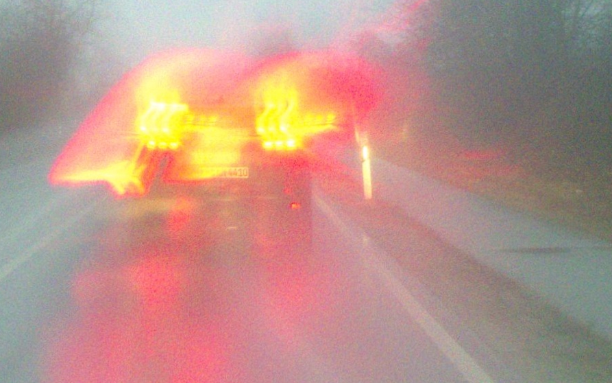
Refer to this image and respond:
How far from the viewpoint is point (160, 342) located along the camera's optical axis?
21455 mm

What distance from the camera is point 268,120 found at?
21.5 meters

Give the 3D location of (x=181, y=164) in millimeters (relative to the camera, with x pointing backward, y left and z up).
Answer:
(-21480, 1139, 248)

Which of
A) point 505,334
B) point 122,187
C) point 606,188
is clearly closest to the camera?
point 505,334

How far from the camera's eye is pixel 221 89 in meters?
21.6

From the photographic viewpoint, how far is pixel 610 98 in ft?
154

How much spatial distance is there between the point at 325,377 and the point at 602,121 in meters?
25.9

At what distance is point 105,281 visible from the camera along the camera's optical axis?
840 inches

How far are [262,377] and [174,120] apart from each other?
245 centimetres

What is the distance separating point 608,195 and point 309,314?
18.7 meters

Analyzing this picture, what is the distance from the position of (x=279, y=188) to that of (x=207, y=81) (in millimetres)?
1198

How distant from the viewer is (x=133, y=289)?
844 inches

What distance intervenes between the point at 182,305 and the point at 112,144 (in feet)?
5.24

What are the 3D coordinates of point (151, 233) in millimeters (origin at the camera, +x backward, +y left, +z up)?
(-21439, 1410, -383)

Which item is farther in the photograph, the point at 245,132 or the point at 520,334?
the point at 245,132

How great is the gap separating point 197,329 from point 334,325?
49.1 inches

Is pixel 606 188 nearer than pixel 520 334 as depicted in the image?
No

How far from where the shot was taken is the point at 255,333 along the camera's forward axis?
2154 centimetres

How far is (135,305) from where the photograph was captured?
21.4 metres

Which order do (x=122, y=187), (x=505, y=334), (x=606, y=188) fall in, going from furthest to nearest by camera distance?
(x=606, y=188) → (x=122, y=187) → (x=505, y=334)

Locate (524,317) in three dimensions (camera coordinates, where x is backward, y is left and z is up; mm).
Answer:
(-18099, -1679, -958)

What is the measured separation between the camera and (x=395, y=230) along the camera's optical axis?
21.4 meters

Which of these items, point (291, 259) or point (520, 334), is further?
point (291, 259)
